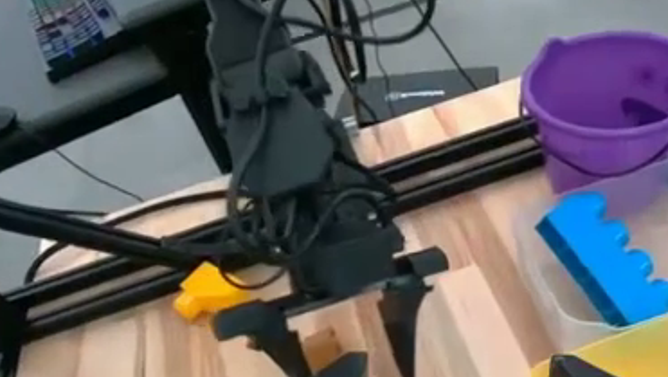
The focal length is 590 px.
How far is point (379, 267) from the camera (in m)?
0.396
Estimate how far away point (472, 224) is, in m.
0.643
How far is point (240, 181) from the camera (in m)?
0.351
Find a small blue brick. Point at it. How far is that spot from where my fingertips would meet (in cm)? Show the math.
Where the fingertips would meet: pixel (462, 375), depth ≈ 10.9 cm
Small blue brick: pixel (587, 239), depth ≈ 51.8 cm
Forward = object depth − fingertip depth = 51.8 − 10.9 = 40.9 cm
Right of the fingertips ≈ 15.1 cm
Down from the fingertips ≈ -5.1 cm
Distance = √(forward² + right² + down²) = √(40.9² + 15.1² + (-5.1)²) = 43.9 cm
